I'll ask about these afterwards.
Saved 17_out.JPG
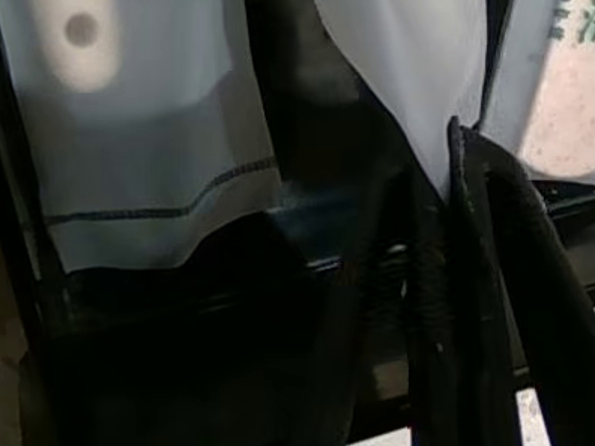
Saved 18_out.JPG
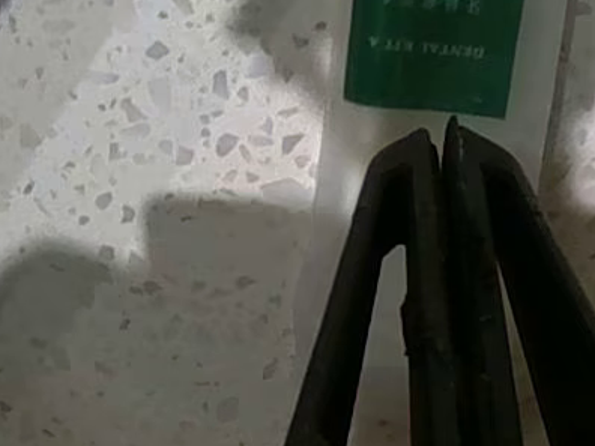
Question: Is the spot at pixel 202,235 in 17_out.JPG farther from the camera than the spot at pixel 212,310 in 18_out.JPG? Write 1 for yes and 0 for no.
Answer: 0

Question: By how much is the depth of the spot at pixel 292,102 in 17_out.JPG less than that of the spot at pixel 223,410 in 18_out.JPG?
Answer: 4.3 cm

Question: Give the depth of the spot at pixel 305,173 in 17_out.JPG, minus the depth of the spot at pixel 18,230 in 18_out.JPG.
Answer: -3.3 cm

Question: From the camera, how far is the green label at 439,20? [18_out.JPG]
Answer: 15.6 cm

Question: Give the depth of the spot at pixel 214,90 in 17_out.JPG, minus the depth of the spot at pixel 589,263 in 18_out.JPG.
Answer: -2.9 cm

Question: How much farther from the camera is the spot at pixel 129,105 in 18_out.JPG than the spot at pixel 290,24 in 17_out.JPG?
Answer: 3.2 cm

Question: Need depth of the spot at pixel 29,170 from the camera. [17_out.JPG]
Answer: 14.9 cm

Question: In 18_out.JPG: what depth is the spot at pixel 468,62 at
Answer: 15.8 cm

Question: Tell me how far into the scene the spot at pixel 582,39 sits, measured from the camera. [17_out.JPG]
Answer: 16.8 cm

